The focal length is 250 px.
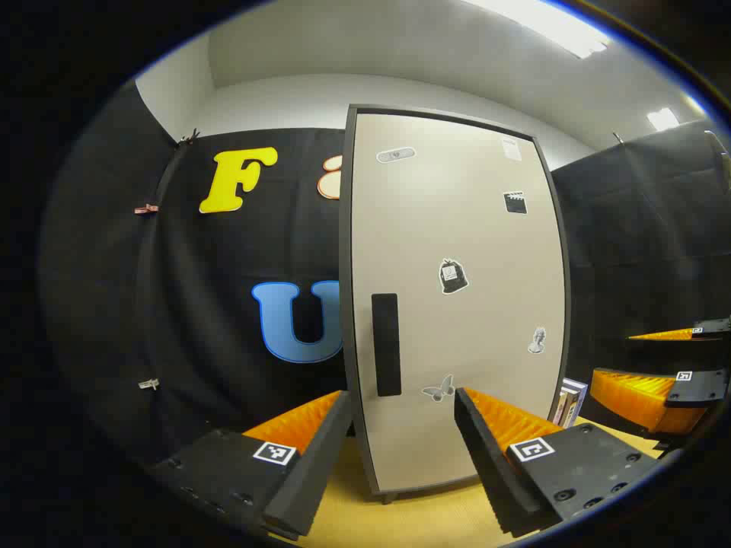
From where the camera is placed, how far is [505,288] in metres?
0.31

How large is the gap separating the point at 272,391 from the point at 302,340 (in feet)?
0.85

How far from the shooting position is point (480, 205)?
0.32 m

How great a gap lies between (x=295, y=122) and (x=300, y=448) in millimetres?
1185

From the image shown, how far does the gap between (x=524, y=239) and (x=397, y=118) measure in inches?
12.57

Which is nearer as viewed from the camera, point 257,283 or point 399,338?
point 399,338

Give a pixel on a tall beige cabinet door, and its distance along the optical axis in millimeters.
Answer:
[453,304], 310 millimeters

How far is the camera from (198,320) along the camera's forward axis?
70.9cm

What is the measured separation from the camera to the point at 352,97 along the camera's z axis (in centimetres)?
92.6

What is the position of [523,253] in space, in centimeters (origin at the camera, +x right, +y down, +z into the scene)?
(24.0, -3.8, 31.5)

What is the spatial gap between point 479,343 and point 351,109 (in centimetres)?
49.4

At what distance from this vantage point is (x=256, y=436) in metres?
0.08

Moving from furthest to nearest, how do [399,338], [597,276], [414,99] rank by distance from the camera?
1. [414,99]
2. [597,276]
3. [399,338]

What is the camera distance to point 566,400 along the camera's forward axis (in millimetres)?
431

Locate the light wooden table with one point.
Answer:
(407,518)

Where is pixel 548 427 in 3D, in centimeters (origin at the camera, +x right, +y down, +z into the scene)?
(8.1, 8.2, 6.6)

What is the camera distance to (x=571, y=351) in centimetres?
79.9

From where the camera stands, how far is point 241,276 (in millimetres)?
754

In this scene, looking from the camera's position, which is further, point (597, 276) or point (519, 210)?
point (597, 276)
